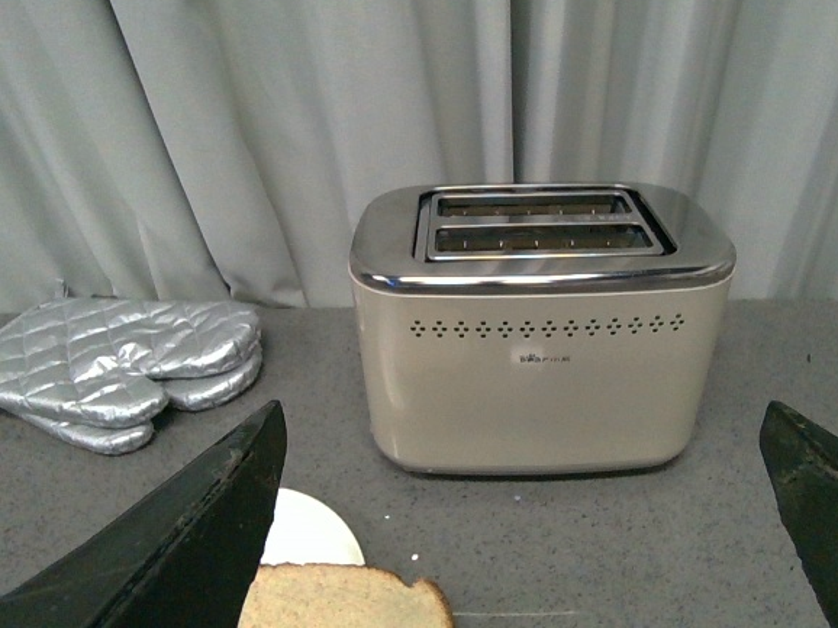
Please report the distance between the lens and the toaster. Approximately 34.9 centimeters.
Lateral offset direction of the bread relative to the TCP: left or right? Left.
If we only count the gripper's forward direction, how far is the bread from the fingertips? Approximately 12.3 centimeters.
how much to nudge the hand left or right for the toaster Right by 3.7 centimeters.
